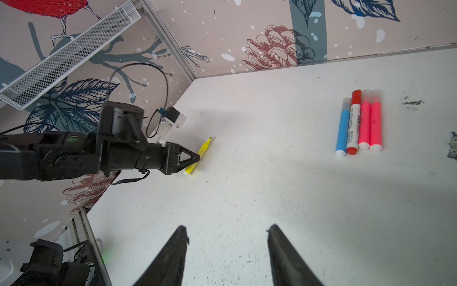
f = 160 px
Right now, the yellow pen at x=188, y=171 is 366 millimeters from the gripper tips.
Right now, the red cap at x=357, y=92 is 390 millimeters from the gripper tips.
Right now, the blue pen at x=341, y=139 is 300 millimeters from the gripper tips.
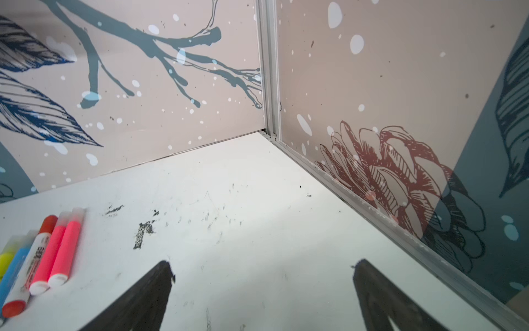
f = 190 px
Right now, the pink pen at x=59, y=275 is 271 millimeters from the gripper tips.
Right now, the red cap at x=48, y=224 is 370 millimeters from the gripper tips.
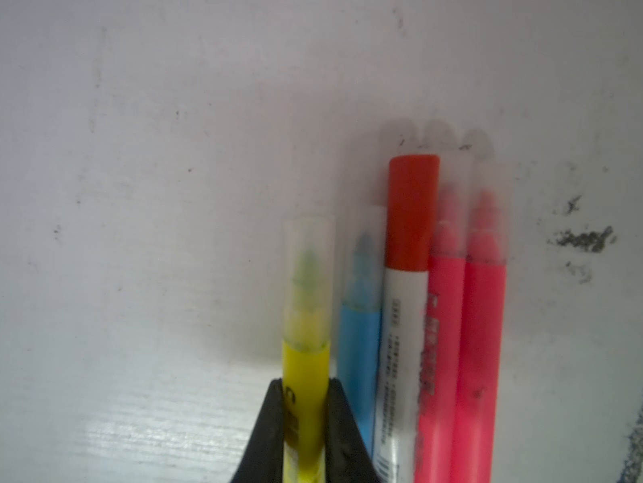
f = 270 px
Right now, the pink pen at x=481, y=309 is 71 millimeters from the gripper tips.
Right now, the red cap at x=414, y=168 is 83 millimeters from the gripper tips.
